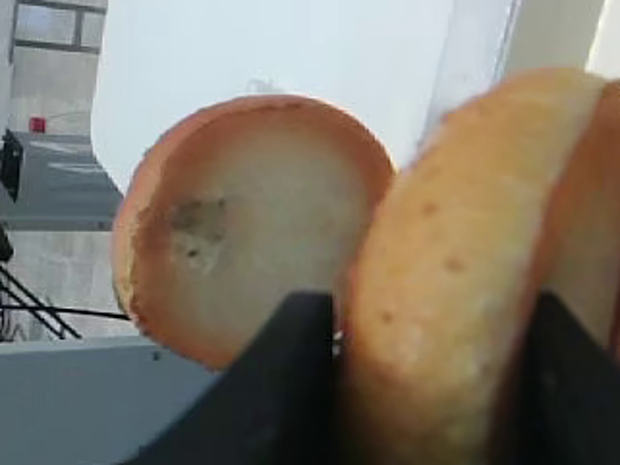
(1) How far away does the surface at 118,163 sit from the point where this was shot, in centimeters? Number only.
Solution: 64
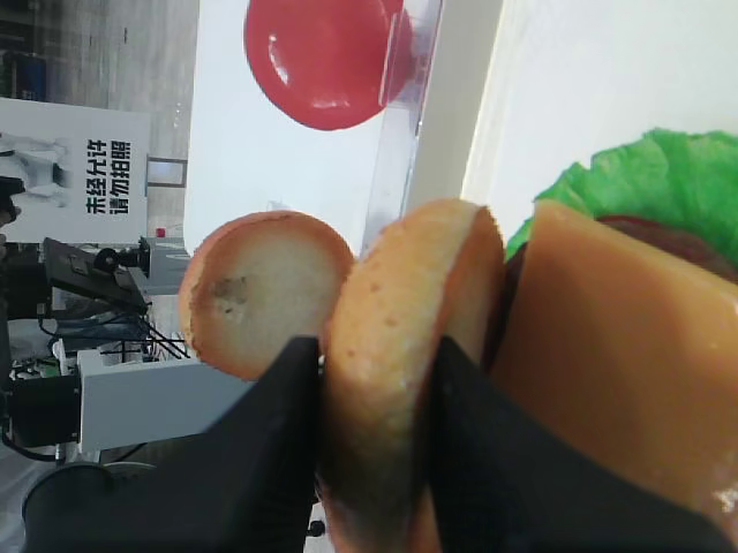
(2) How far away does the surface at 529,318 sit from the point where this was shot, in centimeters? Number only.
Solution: 15
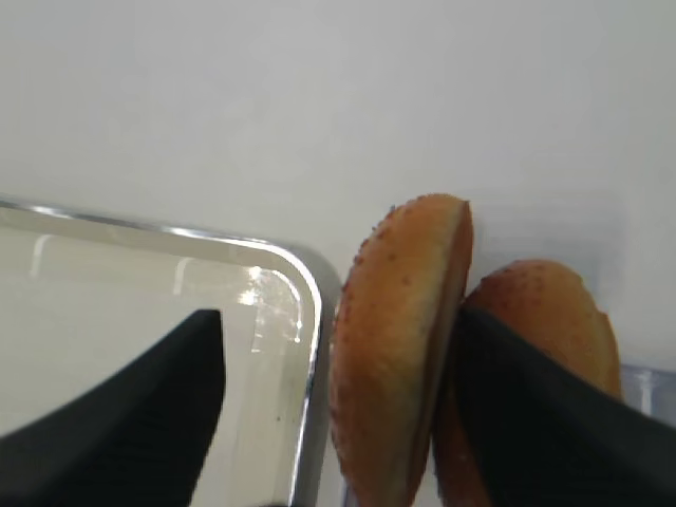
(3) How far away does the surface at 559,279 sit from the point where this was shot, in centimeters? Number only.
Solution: 14
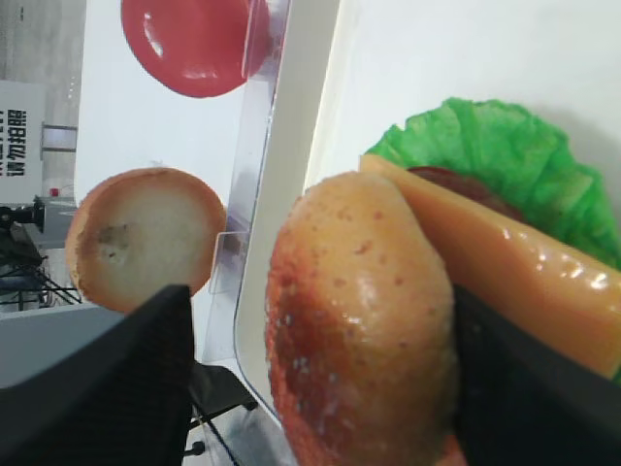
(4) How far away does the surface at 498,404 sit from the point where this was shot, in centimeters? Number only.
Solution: 9
